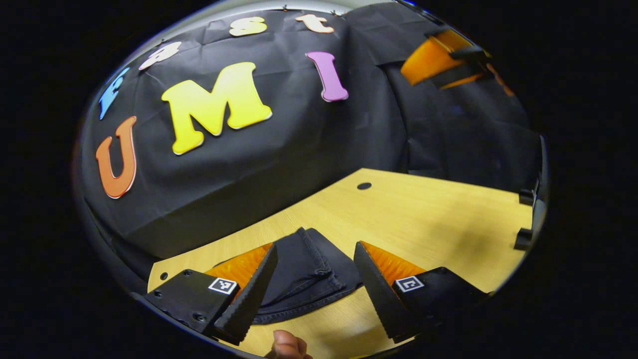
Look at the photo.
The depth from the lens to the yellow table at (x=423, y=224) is 29.3 cm.
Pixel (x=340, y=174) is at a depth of 56.6 cm.
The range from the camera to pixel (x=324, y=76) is 42.2 cm.
